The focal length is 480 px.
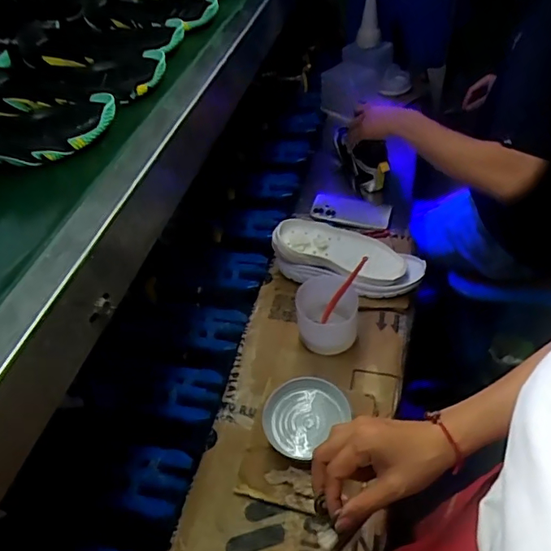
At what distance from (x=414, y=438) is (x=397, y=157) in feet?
2.38

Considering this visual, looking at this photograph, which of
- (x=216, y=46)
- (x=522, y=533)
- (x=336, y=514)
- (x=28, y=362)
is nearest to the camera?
(x=522, y=533)

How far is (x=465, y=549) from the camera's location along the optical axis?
15.36 inches

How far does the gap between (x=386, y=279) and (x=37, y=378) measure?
1.878ft

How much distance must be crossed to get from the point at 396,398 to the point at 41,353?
19.95 inches

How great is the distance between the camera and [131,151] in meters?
0.50

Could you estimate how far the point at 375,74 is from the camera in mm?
1260

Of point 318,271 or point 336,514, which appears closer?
point 336,514

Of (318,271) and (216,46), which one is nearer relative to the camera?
(216,46)

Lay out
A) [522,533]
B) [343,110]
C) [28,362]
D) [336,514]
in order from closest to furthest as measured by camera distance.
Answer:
[522,533], [28,362], [336,514], [343,110]

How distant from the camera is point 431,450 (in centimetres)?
39.8

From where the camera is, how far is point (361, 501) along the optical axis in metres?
0.40

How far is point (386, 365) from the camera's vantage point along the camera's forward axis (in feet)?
2.42

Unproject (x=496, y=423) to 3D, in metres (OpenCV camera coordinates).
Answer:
(0.187, 0.125, 0.406)

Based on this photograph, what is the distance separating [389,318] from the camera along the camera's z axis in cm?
79.3

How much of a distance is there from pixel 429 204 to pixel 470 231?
13.2 centimetres

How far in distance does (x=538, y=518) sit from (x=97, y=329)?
0.36m

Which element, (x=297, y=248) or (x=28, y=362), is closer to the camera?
(x=28, y=362)

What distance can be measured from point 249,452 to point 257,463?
0.02 metres

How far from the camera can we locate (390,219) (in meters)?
0.96

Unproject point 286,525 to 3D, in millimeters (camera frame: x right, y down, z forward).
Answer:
(14, 311, 597)

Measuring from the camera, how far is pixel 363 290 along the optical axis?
806mm

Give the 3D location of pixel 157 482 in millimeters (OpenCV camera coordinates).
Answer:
(-169, 296, 685)
